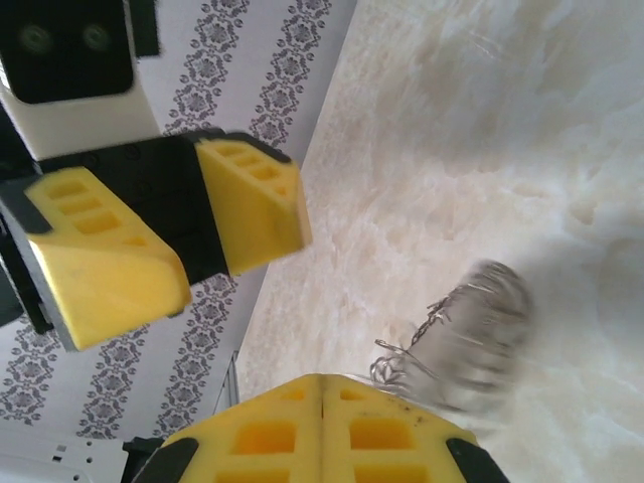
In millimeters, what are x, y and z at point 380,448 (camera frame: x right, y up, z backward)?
(11, -38, -73)

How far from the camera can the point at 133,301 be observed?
3.93 inches

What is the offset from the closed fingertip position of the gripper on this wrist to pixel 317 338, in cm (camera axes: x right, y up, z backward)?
(-0.5, -5.8, -30.5)

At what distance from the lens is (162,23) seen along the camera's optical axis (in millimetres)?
639

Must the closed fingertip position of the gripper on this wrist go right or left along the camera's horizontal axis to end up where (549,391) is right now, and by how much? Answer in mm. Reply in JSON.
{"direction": "right", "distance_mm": 89}

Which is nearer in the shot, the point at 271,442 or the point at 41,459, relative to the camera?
the point at 271,442

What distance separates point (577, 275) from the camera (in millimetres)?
157

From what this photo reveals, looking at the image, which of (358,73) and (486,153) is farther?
(358,73)

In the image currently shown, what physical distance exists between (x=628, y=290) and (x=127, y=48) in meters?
0.201

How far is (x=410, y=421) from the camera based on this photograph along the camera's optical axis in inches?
2.73

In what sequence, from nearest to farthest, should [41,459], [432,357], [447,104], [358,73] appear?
[432,357]
[447,104]
[41,459]
[358,73]

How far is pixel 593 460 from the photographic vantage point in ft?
0.436

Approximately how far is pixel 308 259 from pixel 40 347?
538 mm

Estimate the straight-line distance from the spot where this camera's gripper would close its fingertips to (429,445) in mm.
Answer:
36

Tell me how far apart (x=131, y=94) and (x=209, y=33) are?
596 mm

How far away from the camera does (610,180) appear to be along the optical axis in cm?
15.6

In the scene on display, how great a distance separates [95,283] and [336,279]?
1.004 ft

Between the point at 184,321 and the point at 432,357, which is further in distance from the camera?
the point at 184,321

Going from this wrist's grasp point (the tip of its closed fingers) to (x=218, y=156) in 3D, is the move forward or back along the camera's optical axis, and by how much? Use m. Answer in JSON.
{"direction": "forward", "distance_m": 0.055}

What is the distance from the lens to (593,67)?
17.9 centimetres

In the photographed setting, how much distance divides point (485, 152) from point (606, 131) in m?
0.074

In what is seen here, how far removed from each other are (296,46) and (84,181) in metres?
0.665

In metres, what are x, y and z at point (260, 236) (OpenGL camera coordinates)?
(-0.022, 0.003, -0.142)

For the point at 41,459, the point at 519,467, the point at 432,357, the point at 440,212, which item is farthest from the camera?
the point at 41,459

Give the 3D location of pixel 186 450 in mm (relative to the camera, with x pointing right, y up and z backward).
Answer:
(-21, -32, -61)

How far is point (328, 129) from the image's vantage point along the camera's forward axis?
59.7cm

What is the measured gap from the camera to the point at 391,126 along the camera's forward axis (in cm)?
37.4
